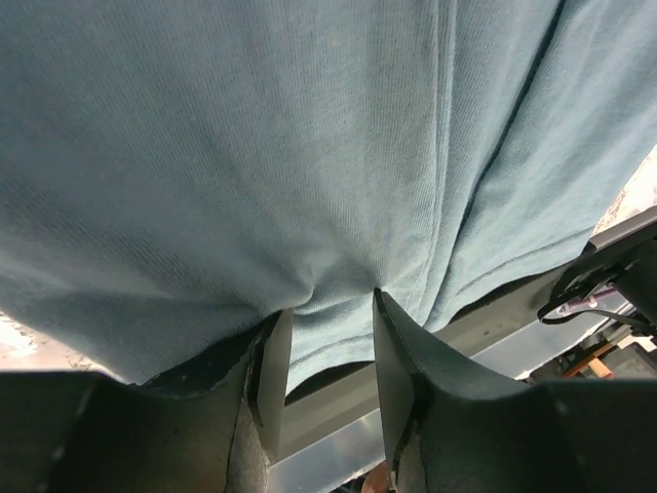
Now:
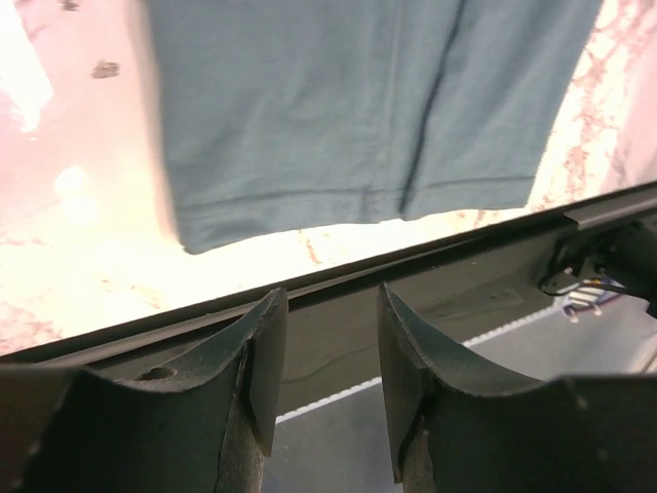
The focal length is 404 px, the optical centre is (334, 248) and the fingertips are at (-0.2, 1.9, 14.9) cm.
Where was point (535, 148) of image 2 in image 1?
[601, 203]
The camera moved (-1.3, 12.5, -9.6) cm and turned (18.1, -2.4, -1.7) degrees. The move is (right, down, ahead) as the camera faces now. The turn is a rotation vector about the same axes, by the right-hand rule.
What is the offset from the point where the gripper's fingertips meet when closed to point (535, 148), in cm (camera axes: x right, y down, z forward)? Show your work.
In image 1: (601, 203)
Lens distortion: small
Corrected for the turn = (601, 203) rotated by (-18.1, 2.4, 1.7) degrees = (631, 341)
Parallax in y = 341 - 148 = 193 px
Pixels from centre = 341 - 248 = 93 px
Depth = (focal length * move down - pixels from centre * move ahead) / parallax = (404 * 12.5 - 93 * (-9.6)) / 193 = (5050 - (-892.8)) / 193 = 5942.8 / 193 = 30.8 cm
Right of the camera ≈ 15.5 cm
Down from the camera ≈ -7.7 cm
Offset = (right, down, depth) - fingertips = (15.5, -7.7, 30.8) - (-0.2, 1.9, 14.9) = (15.7, -9.6, 15.9) cm
Between the fingers? no
